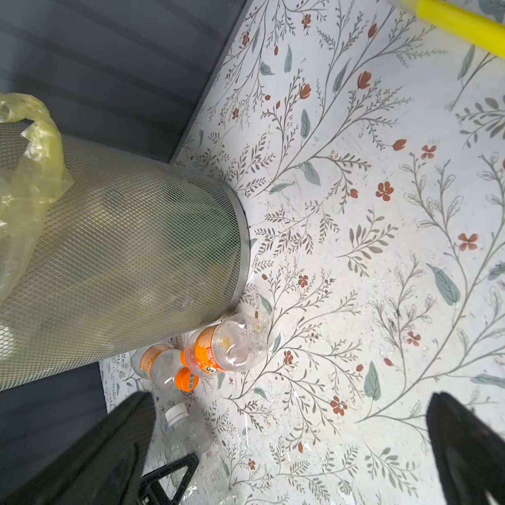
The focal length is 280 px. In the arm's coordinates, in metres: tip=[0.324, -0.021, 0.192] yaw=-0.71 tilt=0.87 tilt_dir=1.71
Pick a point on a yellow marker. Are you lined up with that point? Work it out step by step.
Yellow marker: pixel (471, 28)
Going straight down, the gripper lands at: (437, 323)
Gap right in the image: about 0.035 m
Gap up in the image: about 0.206 m
Image right, in the arm's axes = (cos(yaw), sin(yaw)) = (cos(-0.71), sin(-0.71)) = (0.758, -0.652)
Image up, in the arm's axes = (-sin(yaw), cos(yaw)) = (0.652, 0.758)
Move = gap right * image right + gap up * image up = 0.035 * (0.758, -0.652) + 0.206 * (0.652, 0.758) = (0.161, 0.133) m
Target = tip + move = (0.324, -0.021) + (0.161, 0.133) = (0.485, 0.112) m
Distance to move = sqrt(0.161^2 + 0.133^2) = 0.209 m
Lined up (within 0.02 m)? 0.209 >= 0.02, so no
